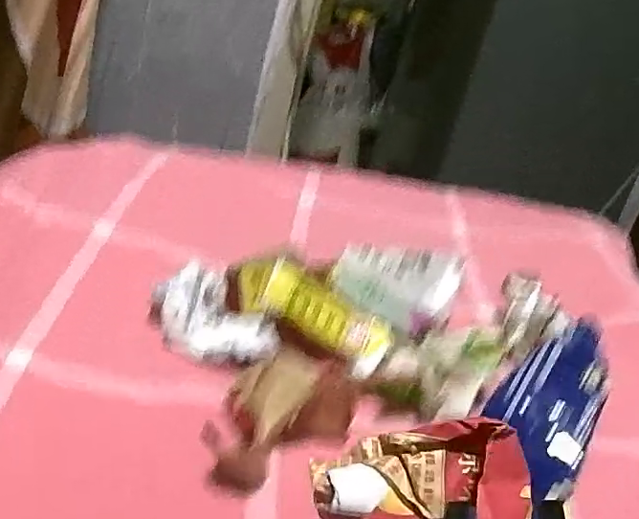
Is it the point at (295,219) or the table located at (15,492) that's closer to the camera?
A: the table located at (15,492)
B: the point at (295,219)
A
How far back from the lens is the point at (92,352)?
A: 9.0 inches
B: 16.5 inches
A
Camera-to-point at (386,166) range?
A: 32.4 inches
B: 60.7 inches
B
